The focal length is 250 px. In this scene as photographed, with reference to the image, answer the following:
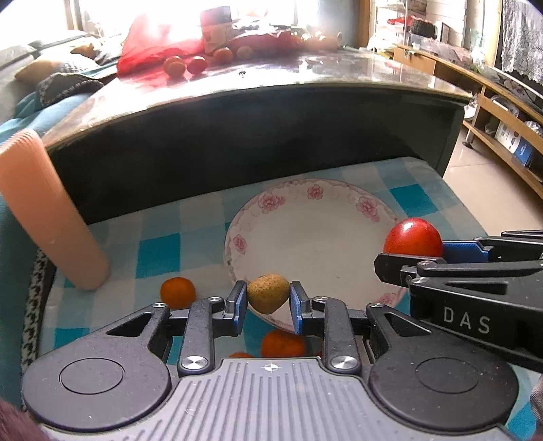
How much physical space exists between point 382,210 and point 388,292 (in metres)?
0.093

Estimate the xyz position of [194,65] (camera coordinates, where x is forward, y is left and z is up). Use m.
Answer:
(0.286, 0.106, 0.227)

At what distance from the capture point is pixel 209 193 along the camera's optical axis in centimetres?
32.1

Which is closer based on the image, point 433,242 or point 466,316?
point 466,316

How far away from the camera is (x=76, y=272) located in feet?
0.678

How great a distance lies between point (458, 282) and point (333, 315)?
0.053 metres

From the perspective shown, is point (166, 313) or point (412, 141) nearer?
point (166, 313)

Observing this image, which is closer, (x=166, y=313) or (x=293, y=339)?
(x=166, y=313)

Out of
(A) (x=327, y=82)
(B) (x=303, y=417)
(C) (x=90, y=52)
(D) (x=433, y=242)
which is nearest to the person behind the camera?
(B) (x=303, y=417)

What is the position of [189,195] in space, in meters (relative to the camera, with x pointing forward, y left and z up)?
(0.315, 0.106, 0.044)

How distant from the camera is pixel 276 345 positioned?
0.176m

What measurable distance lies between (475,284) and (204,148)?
0.273 meters

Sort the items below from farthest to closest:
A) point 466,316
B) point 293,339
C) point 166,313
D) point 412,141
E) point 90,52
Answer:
point 90,52, point 412,141, point 293,339, point 166,313, point 466,316

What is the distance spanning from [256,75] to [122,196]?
0.223m

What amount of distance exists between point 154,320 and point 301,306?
0.209 ft

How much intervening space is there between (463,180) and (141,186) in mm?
1076

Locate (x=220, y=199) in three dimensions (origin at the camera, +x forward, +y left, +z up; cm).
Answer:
(31.6, 6.4, 3.8)

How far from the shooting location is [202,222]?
0.975ft

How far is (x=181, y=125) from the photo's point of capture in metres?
0.237

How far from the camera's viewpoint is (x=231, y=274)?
21.3 centimetres

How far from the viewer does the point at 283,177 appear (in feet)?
1.081

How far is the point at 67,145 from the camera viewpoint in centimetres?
20.2

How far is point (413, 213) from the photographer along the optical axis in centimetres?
28.8
